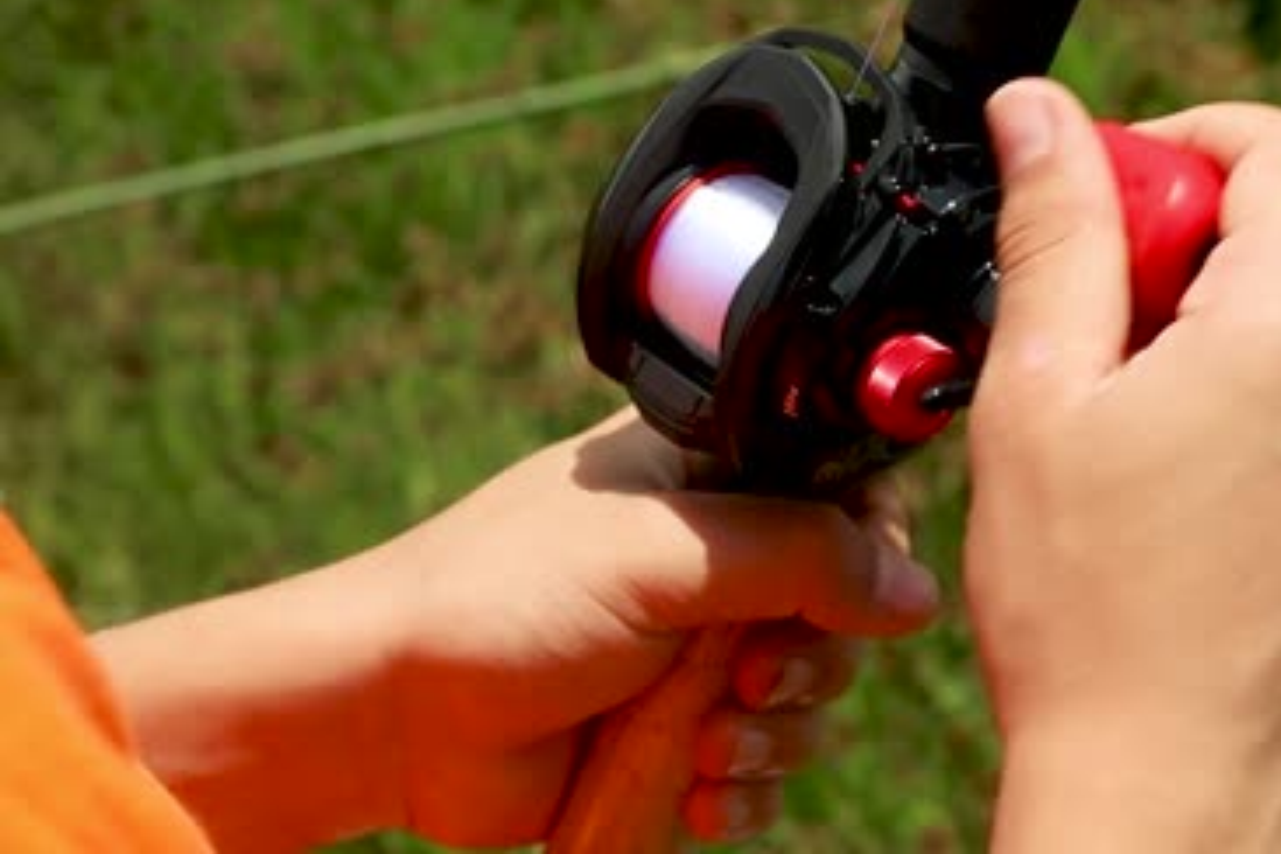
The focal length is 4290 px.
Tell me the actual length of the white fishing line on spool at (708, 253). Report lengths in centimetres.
3.2 centimetres
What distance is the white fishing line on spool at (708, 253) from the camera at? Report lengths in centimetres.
77.7 centimetres
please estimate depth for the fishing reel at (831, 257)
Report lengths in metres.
0.757 metres
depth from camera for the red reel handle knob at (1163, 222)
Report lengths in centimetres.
73.6 centimetres
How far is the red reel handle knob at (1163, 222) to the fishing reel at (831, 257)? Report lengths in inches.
2.4 inches
